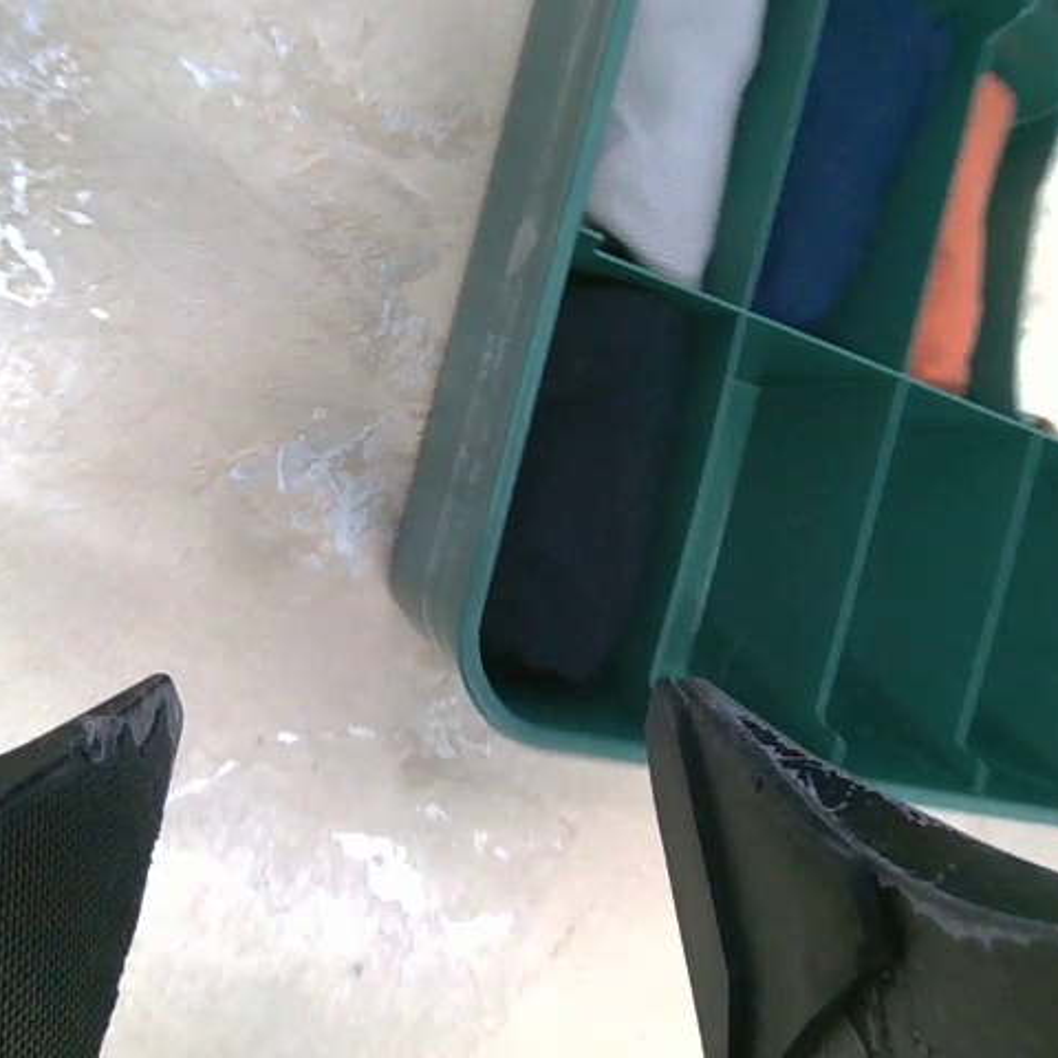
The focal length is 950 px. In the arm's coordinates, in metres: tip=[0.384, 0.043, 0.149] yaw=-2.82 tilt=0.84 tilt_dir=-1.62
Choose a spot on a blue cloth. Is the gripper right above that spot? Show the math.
Blue cloth: at (880, 60)
Spot straight below the gripper: (275, 594)
Offset right in the image ≈ 0.158 m
Offset up in the image ≈ 0.152 m
Image right, in the arm's axes = (cos(yaw), sin(yaw)) = (cos(-2.82), sin(-2.82)) = (-0.949, -0.316)
Image up, in the arm's axes = (-sin(yaw), cos(yaw)) = (0.316, -0.949)
Move = offset right × image right + offset up × image up = 0.158 × (-0.949, -0.316) + 0.152 × (0.316, -0.949) = (-0.102, -0.194) m
Goal = tip + move = (0.384, 0.043) + (-0.102, -0.194) = (0.282, -0.151) m
Distance to move = √((-0.102)² + (-0.194)²) = 0.219 m
Lined up (within 0.02 m)? 0.219 ≥ 0.02, so no
